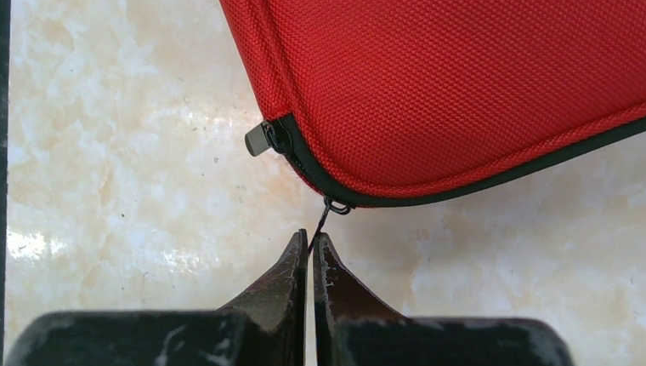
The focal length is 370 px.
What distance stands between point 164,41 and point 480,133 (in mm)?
191

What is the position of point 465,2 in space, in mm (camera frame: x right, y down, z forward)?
(43, -54, 112)

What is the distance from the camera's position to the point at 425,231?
0.731 ft

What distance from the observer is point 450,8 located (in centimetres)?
11.2

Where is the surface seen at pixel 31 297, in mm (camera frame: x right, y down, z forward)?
(-190, 75, 235)

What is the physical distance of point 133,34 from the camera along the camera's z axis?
0.727 ft

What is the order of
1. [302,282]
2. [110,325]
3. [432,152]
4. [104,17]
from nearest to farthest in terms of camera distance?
1. [110,325]
2. [302,282]
3. [432,152]
4. [104,17]

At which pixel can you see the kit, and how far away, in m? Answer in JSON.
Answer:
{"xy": [471, 77], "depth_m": 0.117}

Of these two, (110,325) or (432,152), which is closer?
(110,325)

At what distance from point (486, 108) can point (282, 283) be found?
8.5 cm

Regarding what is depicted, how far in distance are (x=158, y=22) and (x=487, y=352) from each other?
0.246 meters

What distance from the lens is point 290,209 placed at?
22.5cm

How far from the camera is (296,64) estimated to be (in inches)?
4.70

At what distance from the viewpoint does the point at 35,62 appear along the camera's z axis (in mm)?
225

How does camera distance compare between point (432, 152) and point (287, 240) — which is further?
point (287, 240)

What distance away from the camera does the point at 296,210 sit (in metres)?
0.225

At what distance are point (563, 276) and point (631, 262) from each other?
0.041 meters

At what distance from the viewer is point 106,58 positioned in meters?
0.223
